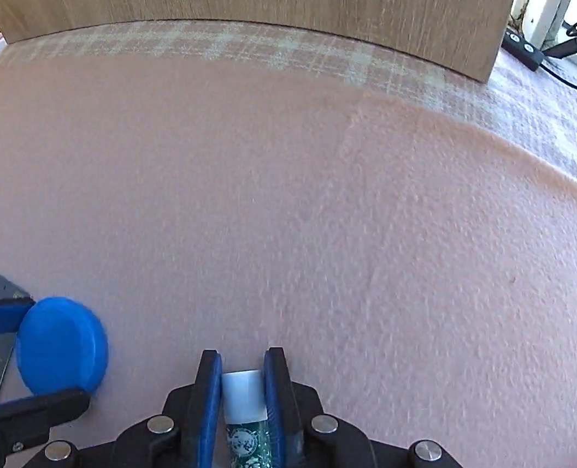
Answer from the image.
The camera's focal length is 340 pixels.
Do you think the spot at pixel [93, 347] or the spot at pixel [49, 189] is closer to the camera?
spot at pixel [93, 347]
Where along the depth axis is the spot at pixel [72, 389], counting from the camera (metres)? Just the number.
0.103
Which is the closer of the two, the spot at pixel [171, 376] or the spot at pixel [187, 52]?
spot at pixel [171, 376]
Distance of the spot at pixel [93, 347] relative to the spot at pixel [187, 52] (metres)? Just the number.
0.191
